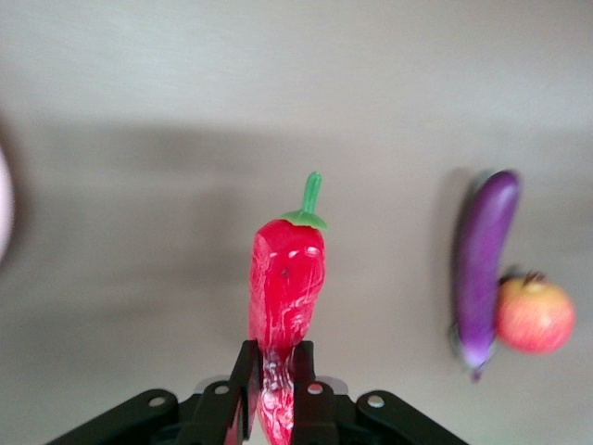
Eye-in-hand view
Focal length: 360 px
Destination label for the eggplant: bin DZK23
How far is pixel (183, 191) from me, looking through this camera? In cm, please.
26.8 cm.
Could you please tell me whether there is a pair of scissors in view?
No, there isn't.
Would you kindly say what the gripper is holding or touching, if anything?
The gripper is holding a shiny red chili pepper with a green stem between its black jaws.
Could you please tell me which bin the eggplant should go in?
Bin DZK23
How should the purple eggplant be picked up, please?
Please grip it gently across its middle, taking care not to knock the round fruit beside it.
